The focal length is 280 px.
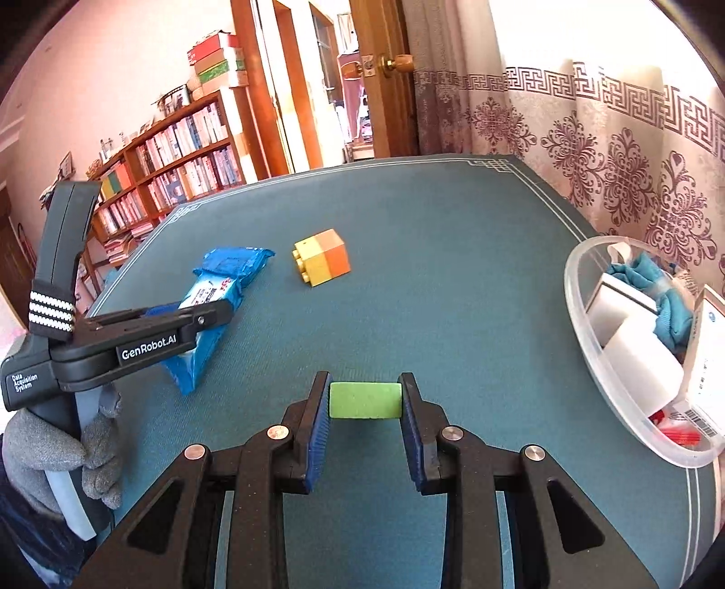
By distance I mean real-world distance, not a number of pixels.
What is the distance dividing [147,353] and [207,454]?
0.077 metres

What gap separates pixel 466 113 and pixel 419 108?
0.544 feet

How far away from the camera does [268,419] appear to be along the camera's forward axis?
0.534 ft

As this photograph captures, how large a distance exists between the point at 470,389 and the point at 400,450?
56 millimetres

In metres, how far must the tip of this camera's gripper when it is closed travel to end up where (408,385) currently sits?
0.028

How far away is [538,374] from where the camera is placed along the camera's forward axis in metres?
0.153

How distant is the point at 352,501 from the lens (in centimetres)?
12.2

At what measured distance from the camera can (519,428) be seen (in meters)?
0.132

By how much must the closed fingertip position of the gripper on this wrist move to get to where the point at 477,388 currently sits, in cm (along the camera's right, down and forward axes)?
(7.0, 1.4, 2.7)

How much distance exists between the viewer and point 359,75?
0.523m

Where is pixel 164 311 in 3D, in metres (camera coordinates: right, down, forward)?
(-0.155, 0.004, 0.180)

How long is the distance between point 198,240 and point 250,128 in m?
1.148

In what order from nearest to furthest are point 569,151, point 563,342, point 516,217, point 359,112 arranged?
1. point 563,342
2. point 516,217
3. point 569,151
4. point 359,112

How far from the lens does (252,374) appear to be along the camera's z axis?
19.1 cm

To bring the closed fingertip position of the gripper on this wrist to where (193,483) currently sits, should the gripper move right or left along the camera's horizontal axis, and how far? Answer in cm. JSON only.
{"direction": "left", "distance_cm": 4.4}

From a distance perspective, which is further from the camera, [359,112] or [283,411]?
[359,112]

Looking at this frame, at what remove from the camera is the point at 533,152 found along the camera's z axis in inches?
15.03

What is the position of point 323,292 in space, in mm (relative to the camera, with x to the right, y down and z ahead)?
(-34, -12, 242)

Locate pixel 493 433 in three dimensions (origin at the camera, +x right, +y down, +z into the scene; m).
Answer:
(0.075, 0.072, 0.135)

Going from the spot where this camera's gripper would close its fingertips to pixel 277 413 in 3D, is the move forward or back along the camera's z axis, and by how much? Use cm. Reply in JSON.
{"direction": "forward", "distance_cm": 3.7}

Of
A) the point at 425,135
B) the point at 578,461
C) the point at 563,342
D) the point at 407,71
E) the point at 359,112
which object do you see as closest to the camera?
the point at 578,461

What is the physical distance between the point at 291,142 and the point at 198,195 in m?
0.598

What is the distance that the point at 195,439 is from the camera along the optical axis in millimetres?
155

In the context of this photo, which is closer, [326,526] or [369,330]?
[326,526]

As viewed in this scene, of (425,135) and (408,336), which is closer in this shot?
(408,336)

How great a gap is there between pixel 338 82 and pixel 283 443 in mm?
3389

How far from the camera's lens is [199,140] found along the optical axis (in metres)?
1.080
